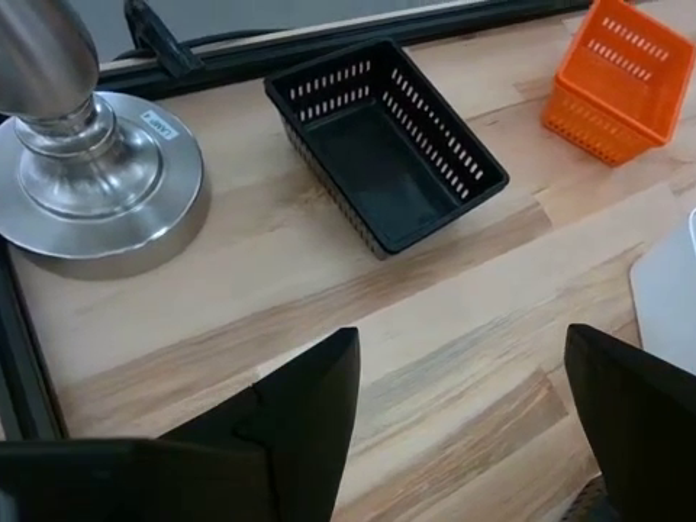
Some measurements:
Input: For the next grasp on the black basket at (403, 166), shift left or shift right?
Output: Hmm, left.
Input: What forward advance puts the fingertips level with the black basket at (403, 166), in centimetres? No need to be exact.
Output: Roughly 30 centimetres.
